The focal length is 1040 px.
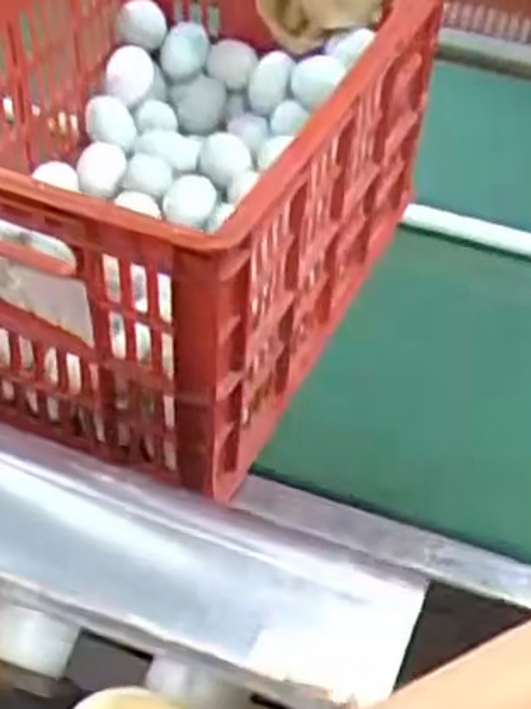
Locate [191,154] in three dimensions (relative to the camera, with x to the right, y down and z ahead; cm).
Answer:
(-6.7, -18.0, 97.4)

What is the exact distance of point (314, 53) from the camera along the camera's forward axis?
36.61 inches

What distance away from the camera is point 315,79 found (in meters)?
0.957

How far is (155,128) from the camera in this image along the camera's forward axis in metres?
0.948

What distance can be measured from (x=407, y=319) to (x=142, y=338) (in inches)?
12.42

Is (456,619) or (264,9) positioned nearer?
(456,619)

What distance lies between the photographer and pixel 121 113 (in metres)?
0.941

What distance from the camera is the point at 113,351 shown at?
27.08 inches

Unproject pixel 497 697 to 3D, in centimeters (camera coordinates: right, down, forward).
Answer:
(8.1, 12.0, 35.1)

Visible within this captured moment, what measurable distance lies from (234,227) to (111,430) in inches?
9.40

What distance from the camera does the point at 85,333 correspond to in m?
0.689

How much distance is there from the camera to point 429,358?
889 millimetres

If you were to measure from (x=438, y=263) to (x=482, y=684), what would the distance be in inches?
27.10

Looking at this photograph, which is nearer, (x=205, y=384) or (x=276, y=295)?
(x=205, y=384)

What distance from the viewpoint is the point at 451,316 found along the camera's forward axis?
0.933 m

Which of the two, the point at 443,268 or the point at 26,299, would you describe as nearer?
the point at 26,299

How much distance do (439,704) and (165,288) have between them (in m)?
0.334

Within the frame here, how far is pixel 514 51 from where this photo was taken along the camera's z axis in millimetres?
1243

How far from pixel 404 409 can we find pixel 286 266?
0.575 ft

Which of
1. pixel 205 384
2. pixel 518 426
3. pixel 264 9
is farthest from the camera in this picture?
pixel 264 9

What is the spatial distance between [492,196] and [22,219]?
781 millimetres

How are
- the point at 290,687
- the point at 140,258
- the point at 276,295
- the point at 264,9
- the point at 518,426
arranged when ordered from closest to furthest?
the point at 290,687
the point at 140,258
the point at 276,295
the point at 518,426
the point at 264,9

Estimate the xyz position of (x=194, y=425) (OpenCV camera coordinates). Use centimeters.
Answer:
(-4.7, 4.7, 69.1)
